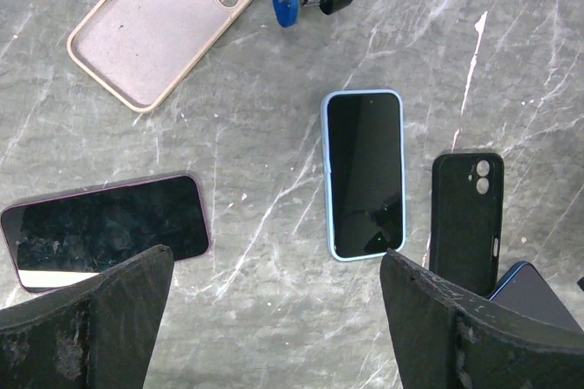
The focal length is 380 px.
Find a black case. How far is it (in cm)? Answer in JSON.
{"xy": [465, 211], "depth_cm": 37.9}
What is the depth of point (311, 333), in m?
0.361
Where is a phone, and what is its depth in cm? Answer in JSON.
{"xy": [360, 113], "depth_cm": 32.8}
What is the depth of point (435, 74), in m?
0.352
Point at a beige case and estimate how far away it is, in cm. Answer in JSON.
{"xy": [139, 41], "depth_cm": 28.6}
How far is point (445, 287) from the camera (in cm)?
10.1
